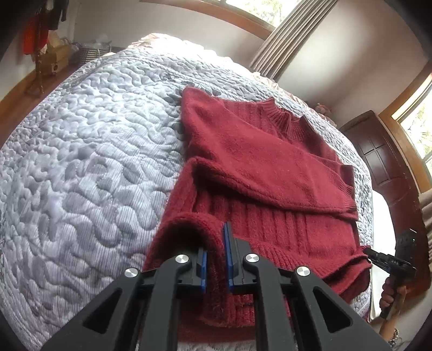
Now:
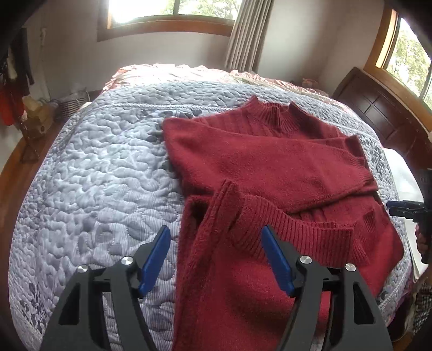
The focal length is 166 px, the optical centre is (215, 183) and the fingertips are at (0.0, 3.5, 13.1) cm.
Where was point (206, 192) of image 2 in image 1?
[210, 158]
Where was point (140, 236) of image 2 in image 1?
[134, 179]
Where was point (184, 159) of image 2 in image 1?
[196, 124]
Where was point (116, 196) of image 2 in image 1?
[121, 136]
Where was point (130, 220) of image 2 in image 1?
[128, 161]
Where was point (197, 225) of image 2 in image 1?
[192, 185]
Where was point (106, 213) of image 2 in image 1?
[107, 148]
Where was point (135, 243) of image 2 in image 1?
[126, 183]
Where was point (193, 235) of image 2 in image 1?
[187, 192]
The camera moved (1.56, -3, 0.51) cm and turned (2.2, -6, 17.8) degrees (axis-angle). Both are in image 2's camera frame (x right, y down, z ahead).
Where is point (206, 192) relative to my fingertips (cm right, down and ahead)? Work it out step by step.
Match in image 1: (210, 158)
Lens distortion: small
With the camera's turn undone = (210, 158) rotated by (-2.2, 6, -17.8) degrees = (221, 164)
Shift in y = 164 - 192 = -28 px
Pixels from centre = 164 - 183 = -19 px
Depth = (focal length * move down - pixels from centre * move ahead) / shift = (166 * (-3) - (-19) * 0.51) / (-28) = (-498 - (-9.69)) / (-28) = -488.31 / (-28) = 17.4 cm
Right of the camera = (x - centre x) * depth / focal length = (206 - 215) * 17.4 / 166 = -0.9 cm
Down from the camera = (y - centre y) * depth / focal length = (192 - 183) * 17.4 / 166 = 0.9 cm
Offset = (right, down, depth) - fingertips = (-0.9, 0.9, 17.4) - (0.0, 3.5, 13.1) = (-0.9, -2.6, 4.3) cm
Would the fingertips close on that exact spot? no
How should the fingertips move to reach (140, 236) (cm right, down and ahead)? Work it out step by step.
Match in image 1: (134, 179)
Lens distortion: too large to triangulate
Estimated depth: about 15.1 cm
Right of the camera: about -7.6 cm
Down from the camera: about 5.4 cm
Offset = (right, down, depth) - fingertips = (-7.6, 5.4, 15.1) - (0.0, 3.5, 13.1) = (-7.6, 1.9, 2.0) cm
Would the fingertips close on that exact spot? no
